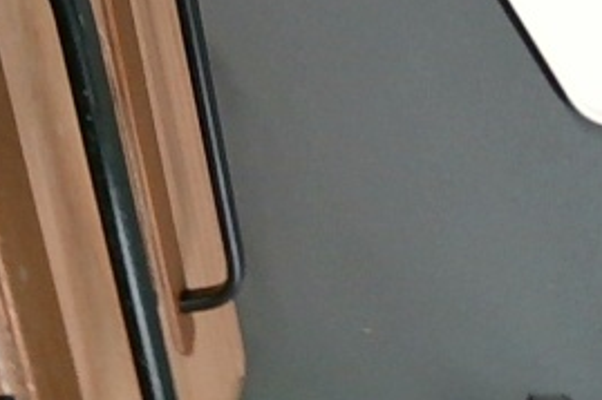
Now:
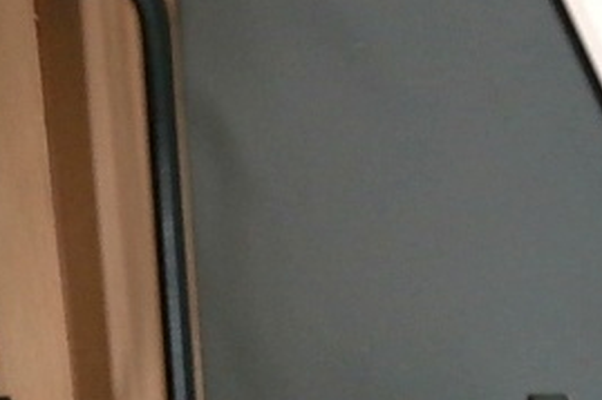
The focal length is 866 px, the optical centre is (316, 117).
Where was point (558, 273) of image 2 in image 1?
[486, 134]
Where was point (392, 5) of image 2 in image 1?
out of view
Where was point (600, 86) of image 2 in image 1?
out of view
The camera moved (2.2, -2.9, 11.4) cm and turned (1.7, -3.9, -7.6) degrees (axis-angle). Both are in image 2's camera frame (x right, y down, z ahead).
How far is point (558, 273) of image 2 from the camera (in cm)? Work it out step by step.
Same point in image 1: (486, 134)
Lens distortion: small
Corrected for the turn = (486, 134) rotated by (-1.7, 3.9, 7.6) degrees = (543, 187)
Shift in y = 187 - 273 = -86 px
Pixels from centre = 187 - 117 = 70 px
Depth = (focal length * move down - pixels from centre * move ahead) / shift = (866 * (-2.9) - 70 * 11.4) / (-86) = (-2511.4 - 798) / (-86) = -3309.4 / (-86) = 38.5 cm
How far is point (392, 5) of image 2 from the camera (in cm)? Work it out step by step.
Same point in image 1: out of view, so can't triangulate
Estimated depth ≈ 37.1 cm
